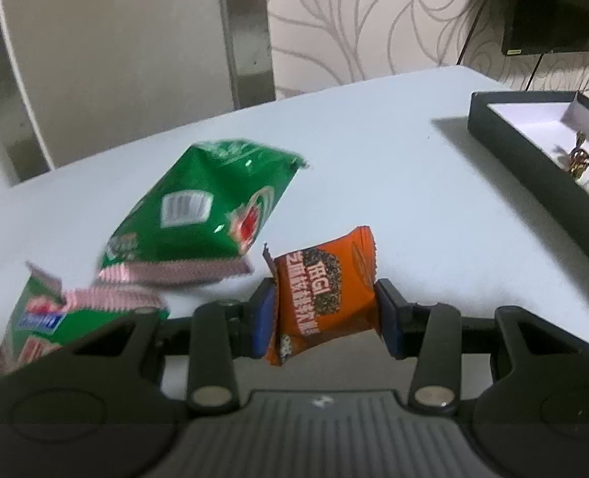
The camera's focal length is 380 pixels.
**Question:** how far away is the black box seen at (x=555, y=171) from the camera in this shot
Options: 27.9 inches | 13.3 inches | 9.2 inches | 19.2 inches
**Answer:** 9.2 inches

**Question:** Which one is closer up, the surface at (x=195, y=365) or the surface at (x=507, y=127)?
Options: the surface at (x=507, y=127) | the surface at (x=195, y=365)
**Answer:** the surface at (x=195, y=365)

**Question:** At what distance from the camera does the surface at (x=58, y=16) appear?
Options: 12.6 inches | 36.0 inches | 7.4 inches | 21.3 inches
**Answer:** 12.6 inches

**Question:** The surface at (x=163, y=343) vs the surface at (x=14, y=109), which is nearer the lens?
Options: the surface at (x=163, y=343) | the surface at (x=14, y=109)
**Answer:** the surface at (x=163, y=343)

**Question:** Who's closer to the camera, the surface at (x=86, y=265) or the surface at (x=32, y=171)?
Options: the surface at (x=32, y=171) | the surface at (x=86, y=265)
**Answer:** the surface at (x=86, y=265)

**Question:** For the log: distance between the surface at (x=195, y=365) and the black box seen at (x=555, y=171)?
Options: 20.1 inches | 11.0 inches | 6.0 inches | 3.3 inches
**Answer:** 11.0 inches

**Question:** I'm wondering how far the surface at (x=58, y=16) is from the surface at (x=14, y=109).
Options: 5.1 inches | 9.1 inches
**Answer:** 5.1 inches

